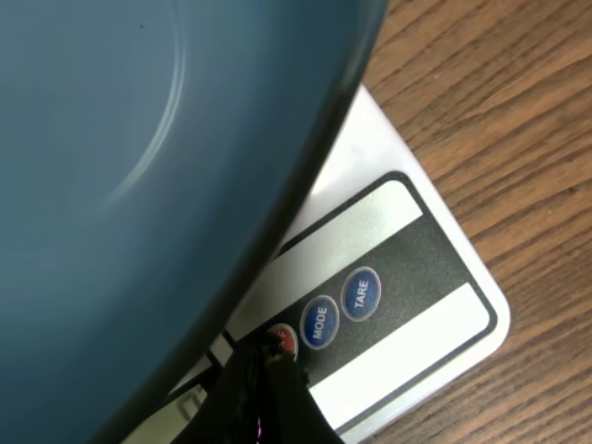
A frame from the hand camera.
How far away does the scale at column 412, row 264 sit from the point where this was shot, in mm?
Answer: ~117mm
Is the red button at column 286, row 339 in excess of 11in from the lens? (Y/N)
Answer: N
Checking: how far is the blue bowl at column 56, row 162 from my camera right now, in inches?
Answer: ~4.2in
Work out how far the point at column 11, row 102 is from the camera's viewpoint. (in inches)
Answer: ~4.2in
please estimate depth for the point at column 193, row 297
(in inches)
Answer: ~4.1in
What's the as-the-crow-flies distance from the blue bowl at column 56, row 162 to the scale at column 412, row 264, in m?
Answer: ~0.105m
